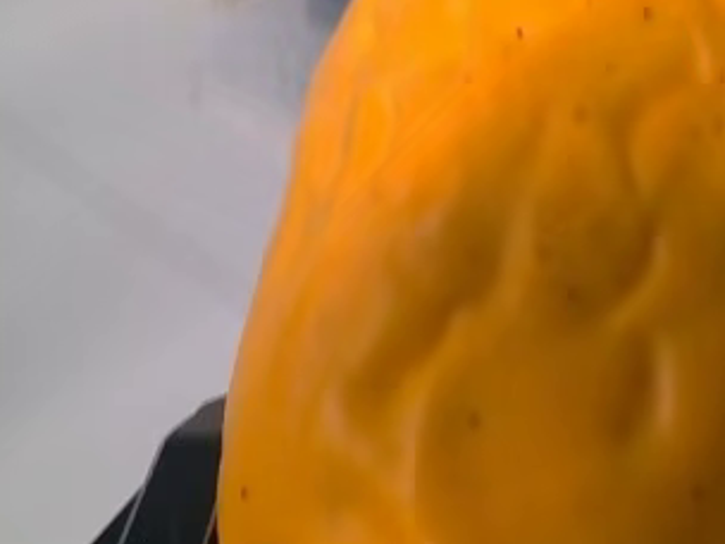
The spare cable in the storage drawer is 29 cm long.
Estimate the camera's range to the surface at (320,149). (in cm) 6.6 cm
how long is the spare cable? 29 cm
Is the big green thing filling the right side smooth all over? It's orange rather than green, and its surface is lumpy with small dark specks.
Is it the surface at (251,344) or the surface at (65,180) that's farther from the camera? The surface at (65,180)
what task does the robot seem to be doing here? Unclear, possibly handling something up close
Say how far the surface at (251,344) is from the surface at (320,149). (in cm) 1.4 cm
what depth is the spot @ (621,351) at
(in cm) 5.3 cm
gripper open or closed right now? Can't tell, the jaws aren't clearly visible in this view.
